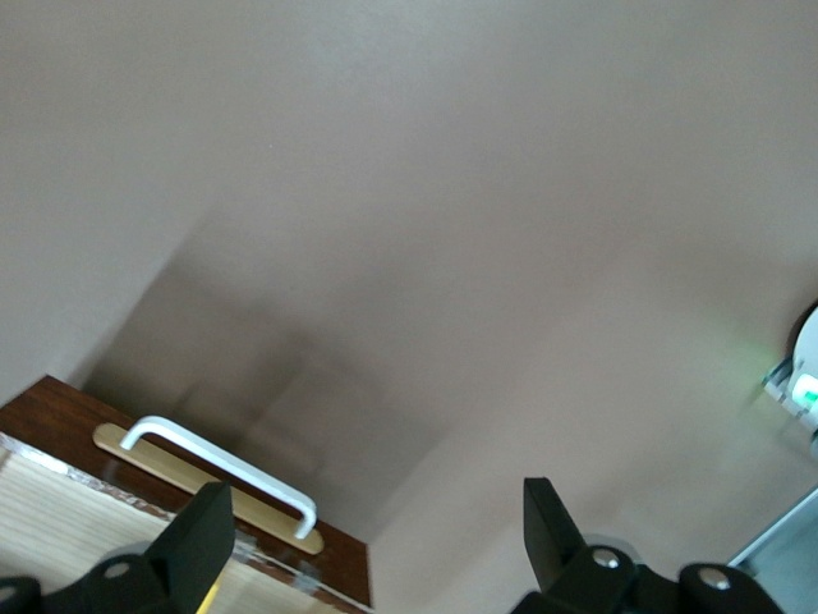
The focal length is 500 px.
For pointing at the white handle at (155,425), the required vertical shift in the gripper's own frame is down.
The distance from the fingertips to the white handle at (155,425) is 278 mm.
